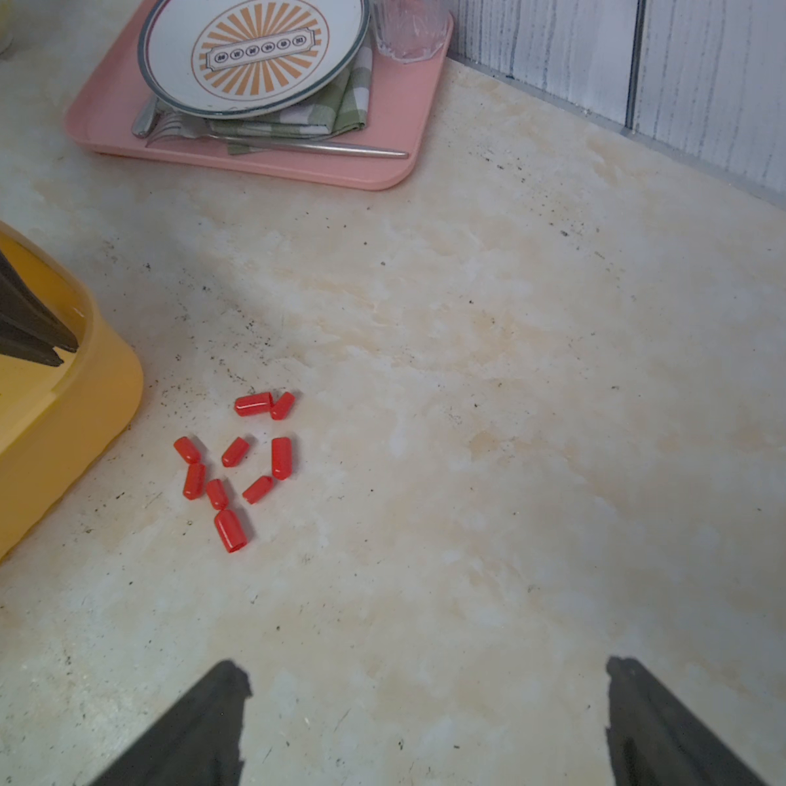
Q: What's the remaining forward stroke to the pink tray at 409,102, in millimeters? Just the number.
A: 387
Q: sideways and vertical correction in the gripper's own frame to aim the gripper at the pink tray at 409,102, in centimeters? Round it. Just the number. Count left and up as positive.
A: [2, 14]
